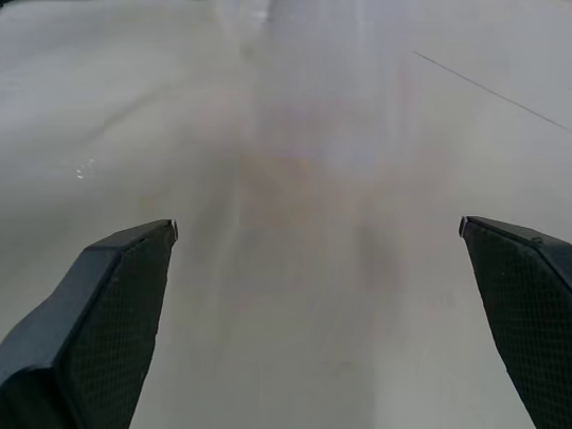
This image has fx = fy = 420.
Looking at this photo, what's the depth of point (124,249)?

Maybe 7.6 centimetres.

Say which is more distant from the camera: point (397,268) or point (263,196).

Probably point (263,196).

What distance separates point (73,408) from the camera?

The depth is 5.9 centimetres.

